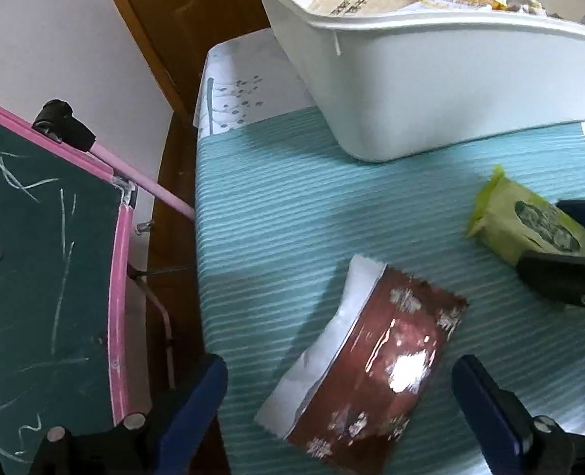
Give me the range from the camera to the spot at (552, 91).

Depth: 12.0 cm.

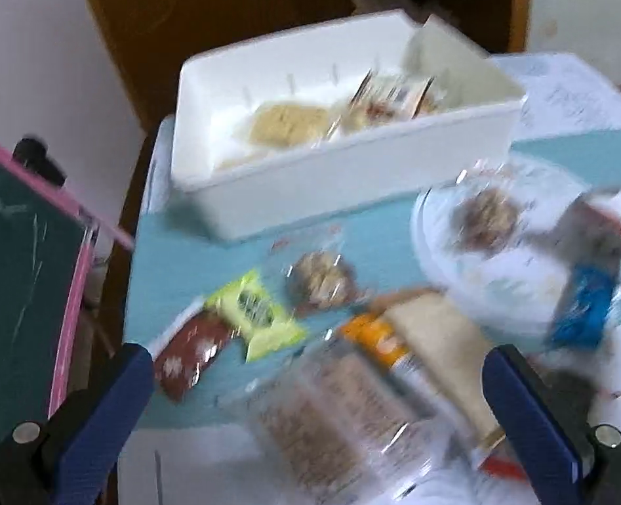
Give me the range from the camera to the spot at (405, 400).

Depth: 22.0 cm.

